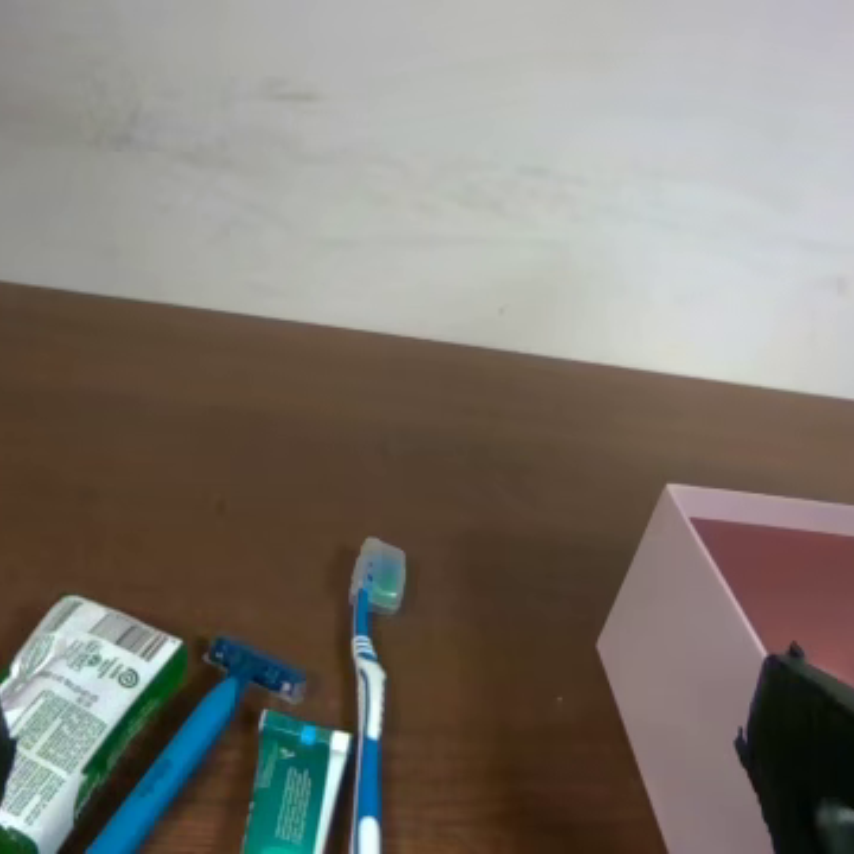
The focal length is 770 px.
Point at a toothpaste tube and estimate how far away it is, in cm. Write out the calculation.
Position in the image: (304, 750)
Endpoints: (256, 781), (336, 792)
Size in pixels = √((336 - 256)² + (792 - 781)²) = 81 px
Actual size ≈ 2.7 cm
Distance from the camera = focal length · actual size / size in pixels = 770 · 2.7 / 81 = 25.7 cm
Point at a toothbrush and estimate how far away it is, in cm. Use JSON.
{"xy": [378, 565], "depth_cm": 36.0}
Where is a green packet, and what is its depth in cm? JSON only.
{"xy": [100, 665], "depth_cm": 26.2}
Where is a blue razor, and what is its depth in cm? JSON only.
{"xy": [252, 667], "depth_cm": 30.0}
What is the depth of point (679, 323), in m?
0.637
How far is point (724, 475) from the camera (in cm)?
51.9
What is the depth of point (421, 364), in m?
0.596
